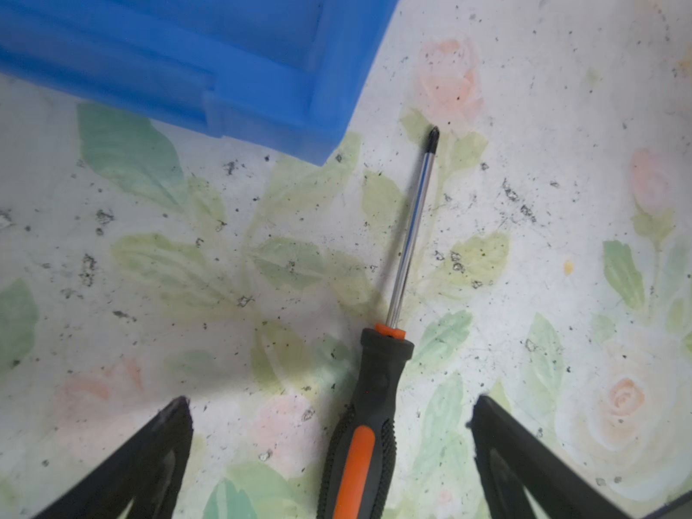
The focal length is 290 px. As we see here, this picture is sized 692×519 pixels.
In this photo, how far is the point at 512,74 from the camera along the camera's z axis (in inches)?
6.81

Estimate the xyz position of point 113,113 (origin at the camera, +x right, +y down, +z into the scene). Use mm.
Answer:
(-99, -58, 118)

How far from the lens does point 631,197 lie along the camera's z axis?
20.1cm

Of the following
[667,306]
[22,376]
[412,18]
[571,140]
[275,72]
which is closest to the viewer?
[275,72]

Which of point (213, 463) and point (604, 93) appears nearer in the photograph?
point (213, 463)

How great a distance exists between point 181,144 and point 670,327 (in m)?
0.325

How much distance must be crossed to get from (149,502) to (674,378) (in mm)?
315

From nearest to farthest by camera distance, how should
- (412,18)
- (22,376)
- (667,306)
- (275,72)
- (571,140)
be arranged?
1. (275,72)
2. (22,376)
3. (412,18)
4. (571,140)
5. (667,306)

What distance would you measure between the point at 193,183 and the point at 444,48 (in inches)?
5.87

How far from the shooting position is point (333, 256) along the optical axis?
0.147 metres

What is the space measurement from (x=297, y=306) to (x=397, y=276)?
0.170 feet

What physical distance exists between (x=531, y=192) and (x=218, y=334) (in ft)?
0.623

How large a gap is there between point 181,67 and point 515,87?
18.1 centimetres

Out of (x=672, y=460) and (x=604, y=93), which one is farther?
(x=672, y=460)

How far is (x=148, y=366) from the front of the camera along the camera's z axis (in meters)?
0.125

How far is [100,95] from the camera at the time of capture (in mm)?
97

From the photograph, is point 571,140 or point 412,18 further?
point 571,140

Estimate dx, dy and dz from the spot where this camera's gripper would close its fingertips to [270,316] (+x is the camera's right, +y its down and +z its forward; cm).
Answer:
(-3.2, -2.3, 4.4)

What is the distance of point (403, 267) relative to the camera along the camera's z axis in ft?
0.482

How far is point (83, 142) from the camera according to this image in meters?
0.116

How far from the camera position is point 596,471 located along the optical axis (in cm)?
19.8

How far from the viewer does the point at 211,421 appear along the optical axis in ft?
0.437

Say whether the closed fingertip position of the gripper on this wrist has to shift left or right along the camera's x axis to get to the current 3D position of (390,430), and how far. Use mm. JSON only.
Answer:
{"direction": "right", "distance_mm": 25}

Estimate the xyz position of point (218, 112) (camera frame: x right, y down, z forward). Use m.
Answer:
(-0.040, -0.043, 0.089)

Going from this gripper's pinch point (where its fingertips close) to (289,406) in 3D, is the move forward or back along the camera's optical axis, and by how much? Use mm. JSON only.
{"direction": "forward", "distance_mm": 48}

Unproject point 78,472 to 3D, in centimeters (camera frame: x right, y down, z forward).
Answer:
(-11.2, 8.3, 11.9)

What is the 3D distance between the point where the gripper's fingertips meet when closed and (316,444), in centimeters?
6.6
